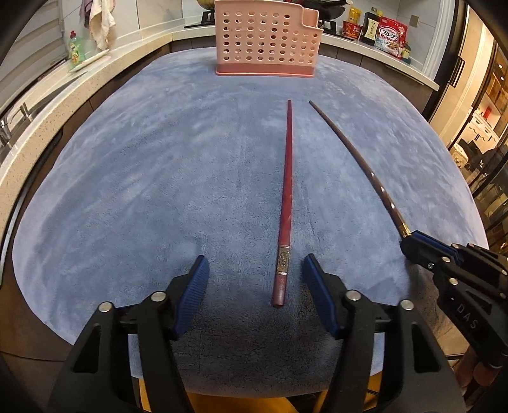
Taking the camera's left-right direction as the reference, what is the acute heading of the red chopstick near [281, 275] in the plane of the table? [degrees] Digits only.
83
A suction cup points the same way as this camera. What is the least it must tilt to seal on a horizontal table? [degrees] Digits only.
31
